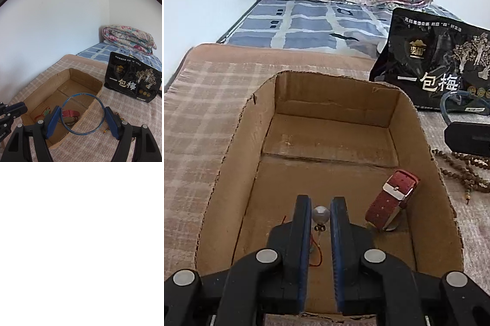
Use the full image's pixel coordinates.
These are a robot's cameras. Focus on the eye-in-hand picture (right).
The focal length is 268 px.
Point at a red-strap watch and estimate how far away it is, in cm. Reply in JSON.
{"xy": [392, 199], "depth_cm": 19.7}
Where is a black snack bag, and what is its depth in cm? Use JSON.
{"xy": [442, 62], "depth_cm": 36.1}
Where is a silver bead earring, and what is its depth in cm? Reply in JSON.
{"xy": [320, 214], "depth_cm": 14.5}
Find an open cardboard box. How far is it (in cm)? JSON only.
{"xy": [442, 205], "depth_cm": 19.0}
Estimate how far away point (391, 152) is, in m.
0.310
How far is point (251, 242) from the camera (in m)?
0.206
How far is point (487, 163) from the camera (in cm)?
30.4
